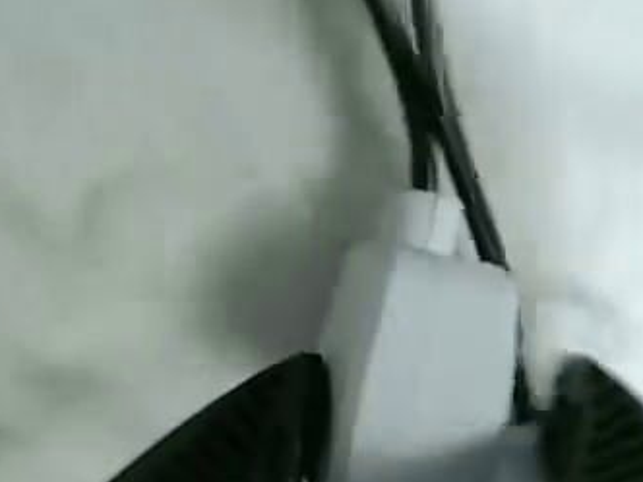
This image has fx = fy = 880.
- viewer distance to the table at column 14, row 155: 11.9 cm
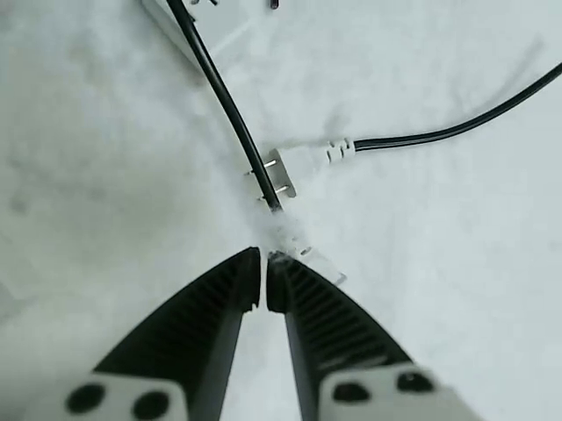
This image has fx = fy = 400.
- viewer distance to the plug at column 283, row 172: 17.6 cm
